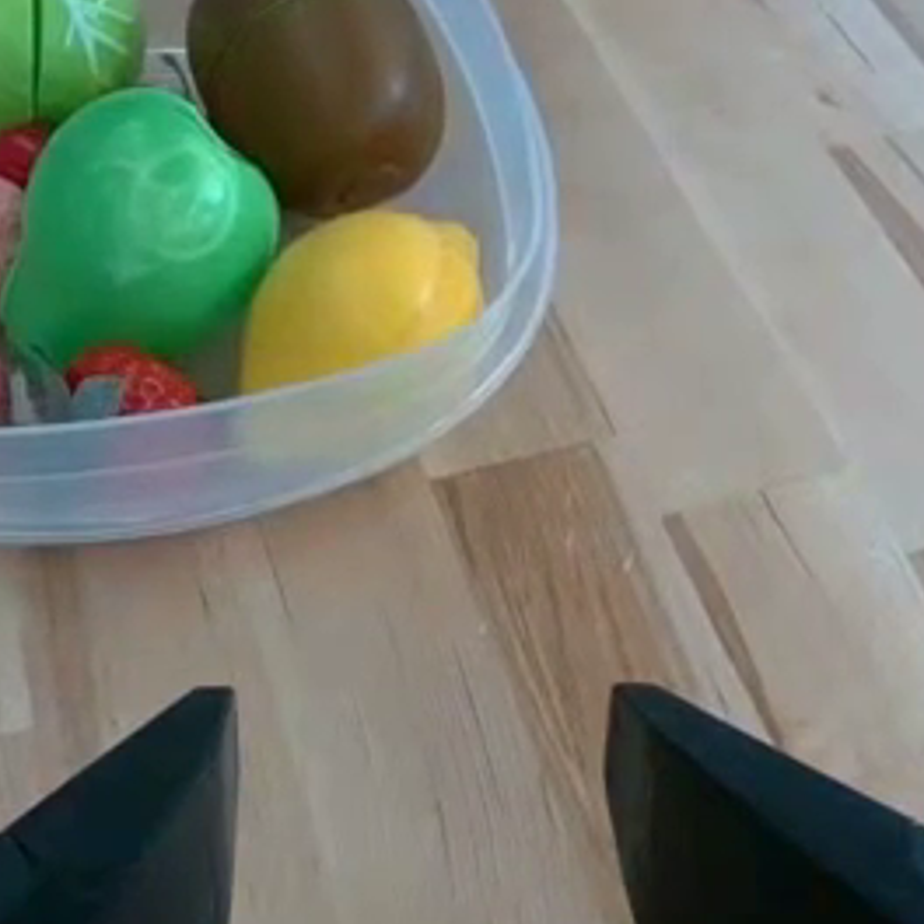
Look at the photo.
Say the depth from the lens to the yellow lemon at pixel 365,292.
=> 207 mm
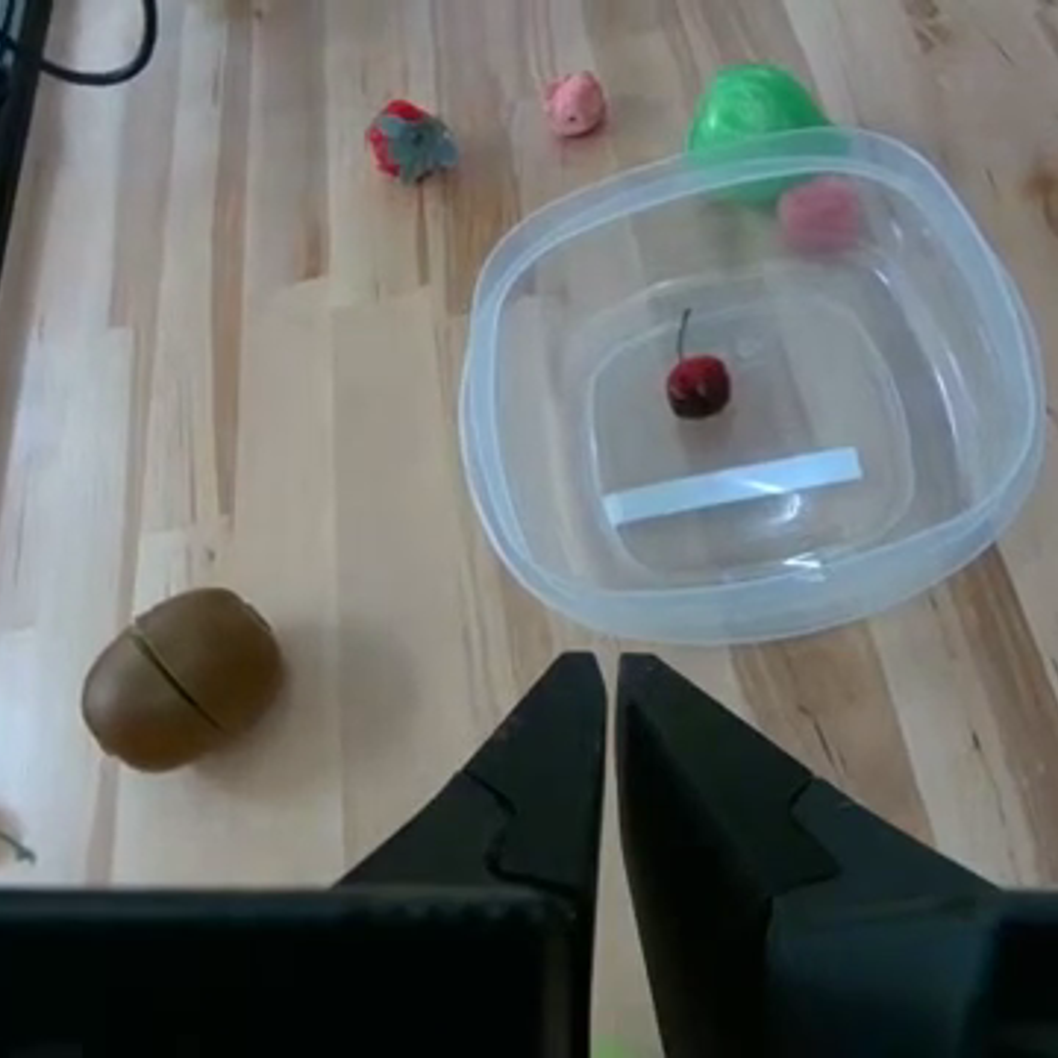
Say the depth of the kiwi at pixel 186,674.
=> 299 mm
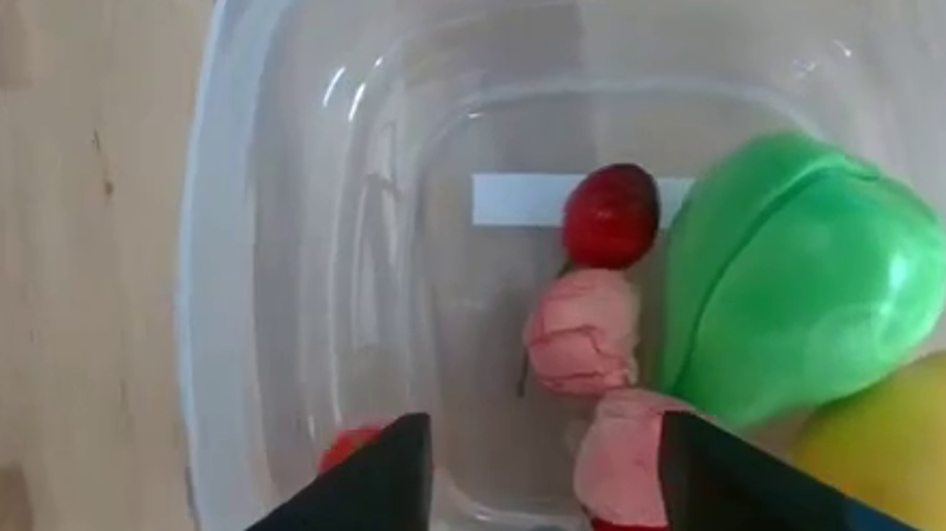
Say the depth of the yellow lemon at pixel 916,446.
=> 122 mm
